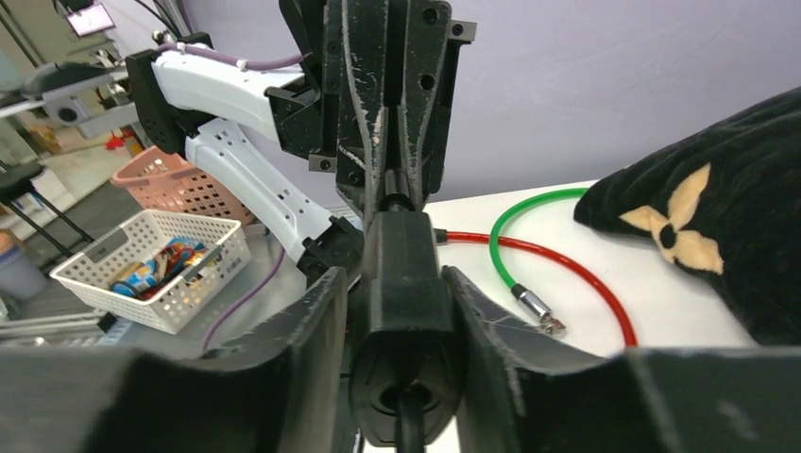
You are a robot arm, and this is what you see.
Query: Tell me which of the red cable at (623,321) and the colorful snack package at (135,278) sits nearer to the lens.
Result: red cable
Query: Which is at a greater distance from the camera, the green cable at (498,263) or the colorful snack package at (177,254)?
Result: colorful snack package
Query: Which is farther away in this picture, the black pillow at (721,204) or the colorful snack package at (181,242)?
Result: colorful snack package
